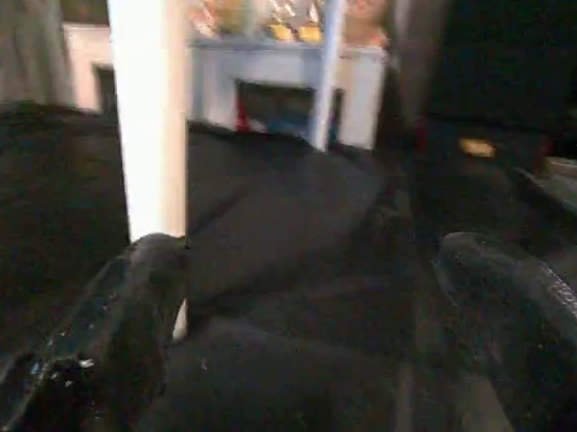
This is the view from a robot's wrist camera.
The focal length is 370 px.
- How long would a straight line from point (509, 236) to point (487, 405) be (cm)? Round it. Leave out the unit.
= 27
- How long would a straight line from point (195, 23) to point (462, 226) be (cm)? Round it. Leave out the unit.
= 87
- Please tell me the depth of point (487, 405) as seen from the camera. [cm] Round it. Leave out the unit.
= 18
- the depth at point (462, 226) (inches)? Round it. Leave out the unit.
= 16
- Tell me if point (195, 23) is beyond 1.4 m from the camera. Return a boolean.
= False
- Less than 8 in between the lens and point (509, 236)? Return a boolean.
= False
